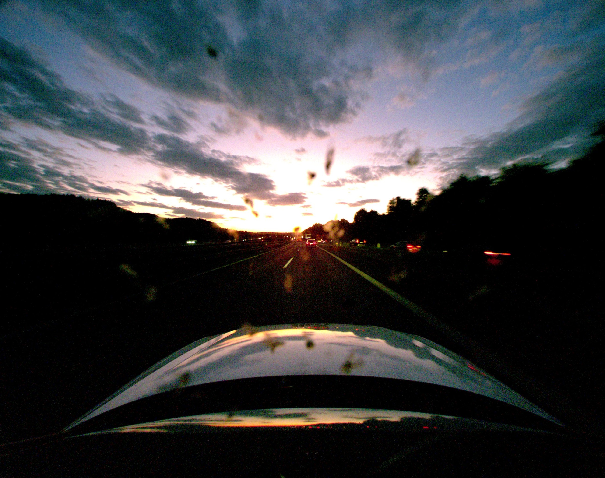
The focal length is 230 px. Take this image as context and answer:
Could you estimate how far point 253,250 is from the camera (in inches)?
1033

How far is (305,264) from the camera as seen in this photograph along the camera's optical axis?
45.2 ft

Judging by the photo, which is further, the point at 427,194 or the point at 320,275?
the point at 427,194

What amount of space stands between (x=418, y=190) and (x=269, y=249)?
3074 cm

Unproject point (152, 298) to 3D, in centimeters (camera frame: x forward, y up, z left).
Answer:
(604, -161, 412)

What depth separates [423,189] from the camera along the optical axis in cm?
4278

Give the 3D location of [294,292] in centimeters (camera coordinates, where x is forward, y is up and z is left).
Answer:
(650, -154, 35)

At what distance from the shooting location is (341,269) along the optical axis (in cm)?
1127

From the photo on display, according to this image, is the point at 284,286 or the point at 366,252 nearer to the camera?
the point at 284,286

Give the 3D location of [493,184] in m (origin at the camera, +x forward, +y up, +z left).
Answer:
(33.91, 7.90, -27.90)

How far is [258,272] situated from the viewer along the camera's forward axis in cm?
1056

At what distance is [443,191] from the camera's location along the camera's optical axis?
3593 cm

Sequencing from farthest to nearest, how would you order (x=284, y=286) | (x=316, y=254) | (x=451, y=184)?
1. (x=451, y=184)
2. (x=316, y=254)
3. (x=284, y=286)

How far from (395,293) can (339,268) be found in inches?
212

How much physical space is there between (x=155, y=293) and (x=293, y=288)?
4.05 metres

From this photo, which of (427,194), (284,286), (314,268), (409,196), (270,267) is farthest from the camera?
(409,196)

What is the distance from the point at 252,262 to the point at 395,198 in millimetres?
45289

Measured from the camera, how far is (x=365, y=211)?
7015 cm

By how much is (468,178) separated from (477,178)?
5409 millimetres

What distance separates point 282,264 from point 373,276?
6717mm

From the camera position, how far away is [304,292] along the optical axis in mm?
6477

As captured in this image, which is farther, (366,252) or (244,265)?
(366,252)

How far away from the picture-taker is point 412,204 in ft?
157
